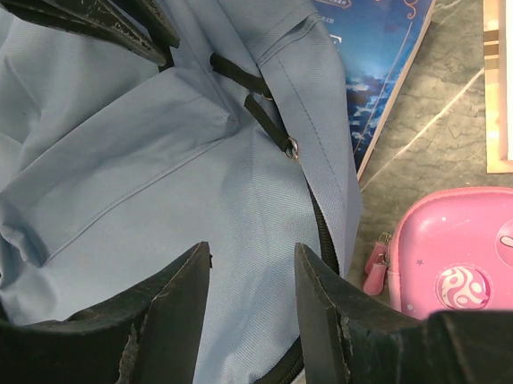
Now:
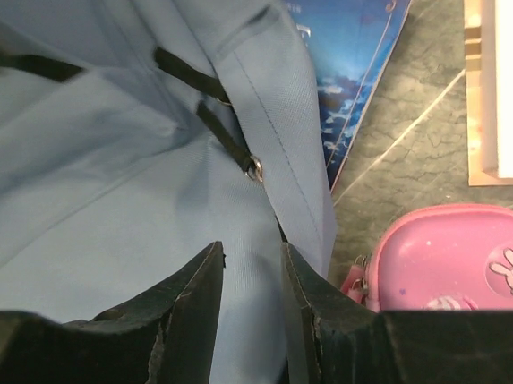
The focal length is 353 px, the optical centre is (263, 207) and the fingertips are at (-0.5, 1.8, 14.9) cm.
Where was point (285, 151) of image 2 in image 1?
[317, 134]
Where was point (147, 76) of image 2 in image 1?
[206, 77]
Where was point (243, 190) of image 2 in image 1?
[281, 167]
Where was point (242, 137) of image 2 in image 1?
[281, 123]
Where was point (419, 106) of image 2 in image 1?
[440, 102]
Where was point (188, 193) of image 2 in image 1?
[235, 173]
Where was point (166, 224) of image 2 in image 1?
[215, 198]
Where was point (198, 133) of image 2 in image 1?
[245, 125]
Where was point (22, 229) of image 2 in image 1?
[100, 202]
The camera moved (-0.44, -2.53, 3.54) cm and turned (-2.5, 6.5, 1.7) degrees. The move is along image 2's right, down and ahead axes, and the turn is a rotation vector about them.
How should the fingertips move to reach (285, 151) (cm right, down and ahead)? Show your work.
Match in image 1: (317, 134)
Lens distortion: small
With the camera's turn undone = (317, 134) rotated by (2.5, -6.5, -1.7) degrees = (274, 118)
Disparity in y = 118 - 151 = -33 px
Pixels from centre = 118 - 207 = -89 px
Depth = (focal length * move down - pixels from centre * move ahead) / disparity = (353 * (-2.53) - (-89) * 3.54) / (-33) = (-893.09 - (-315.06)) / (-33) = -578.03 / (-33) = 17.5 cm
Right of the camera = (x - centre x) * depth / focal length = (285 - 263) * 17.5 / 353 = 1.1 cm
Down from the camera = (y - centre y) * depth / focal length = (151 - 207) * 17.5 / 353 = -2.8 cm
From the fingertips = (right, down, depth) - fingertips = (1.1, -2.8, 17.5) - (-0.5, 1.8, 14.9) = (1.6, -4.6, 2.6) cm
Between the fingers? no
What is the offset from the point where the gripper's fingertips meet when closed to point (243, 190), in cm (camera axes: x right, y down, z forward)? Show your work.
Match in image 1: (281, 167)
Lens distortion: small
With the camera's turn undone = (281, 167) rotated by (2.5, -6.5, -1.7) degrees = (239, 151)
Disparity in y = 151 - 190 = -39 px
Pixels from centre = 151 - 207 = -56 px
Depth = (focal length * move down - pixels from centre * move ahead) / disparity = (353 * (-2.53) - (-56) * 3.54) / (-39) = (-893.09 - (-198.24)) / (-39) = -694.85 / (-39) = 17.8 cm
Right of the camera = (x - centre x) * depth / focal length = (243 - 263) * 17.8 / 353 = -1.0 cm
Down from the camera = (y - centre y) * depth / focal length = (190 - 207) * 17.8 / 353 = -0.9 cm
From the fingertips = (right, down, depth) - fingertips = (-1.0, -0.9, 17.8) - (-0.5, 1.8, 14.9) = (-0.5, -2.7, 2.9) cm
Between the fingers? no
